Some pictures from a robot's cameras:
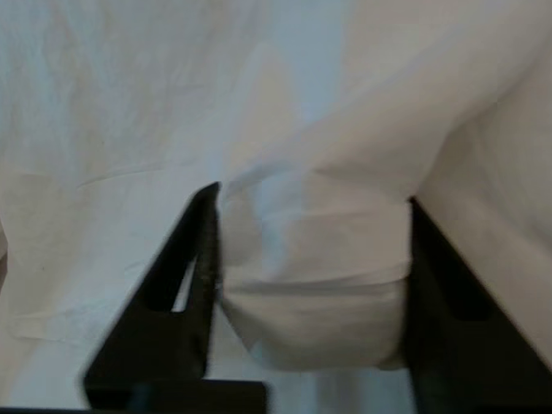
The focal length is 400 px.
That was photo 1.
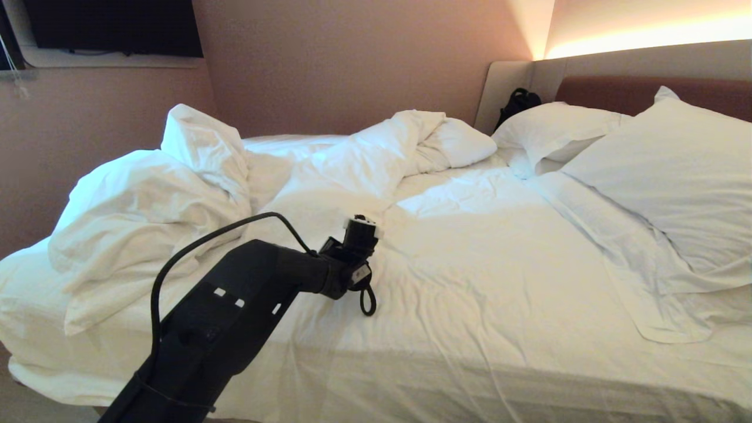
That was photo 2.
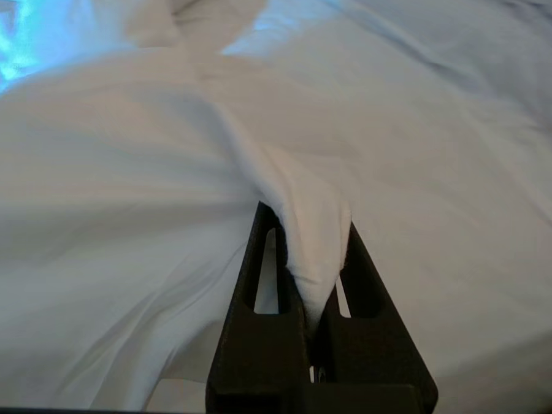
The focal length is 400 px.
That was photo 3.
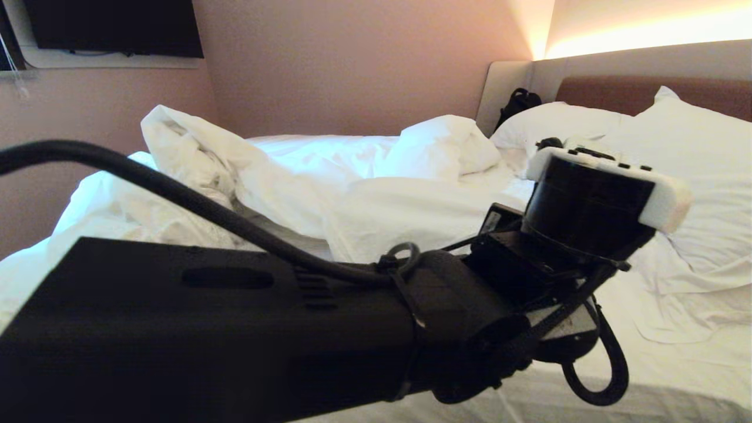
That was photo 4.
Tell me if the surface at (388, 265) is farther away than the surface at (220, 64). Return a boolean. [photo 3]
false
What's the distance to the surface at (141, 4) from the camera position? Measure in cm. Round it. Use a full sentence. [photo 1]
Relative to the camera, the surface at (141, 4) sits at a depth of 17 centimetres.
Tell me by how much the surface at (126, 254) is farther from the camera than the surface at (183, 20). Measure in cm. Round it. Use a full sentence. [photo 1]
The front-to-back separation from the surface at (183, 20) back to the surface at (126, 254) is 3 centimetres.
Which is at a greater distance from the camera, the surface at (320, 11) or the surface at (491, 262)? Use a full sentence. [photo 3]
Comparing the surface at (320, 11) with the surface at (491, 262), the object at greater depth is the surface at (320, 11).
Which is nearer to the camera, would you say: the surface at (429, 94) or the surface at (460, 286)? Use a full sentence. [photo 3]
Comparing how far the surface at (429, 94) and the surface at (460, 286) are from the camera, the nearer is the surface at (460, 286).
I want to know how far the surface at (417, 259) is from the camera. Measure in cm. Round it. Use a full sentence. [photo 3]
The distance between the camera and the surface at (417, 259) comes out to 39 centimetres.
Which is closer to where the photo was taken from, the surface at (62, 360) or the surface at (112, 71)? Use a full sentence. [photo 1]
When the surface at (62, 360) and the surface at (112, 71) are compared by distance to the camera, the closer is the surface at (112, 71).
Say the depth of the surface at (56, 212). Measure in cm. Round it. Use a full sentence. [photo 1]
Seen from the camera, the surface at (56, 212) lies at a depth of 23 centimetres.
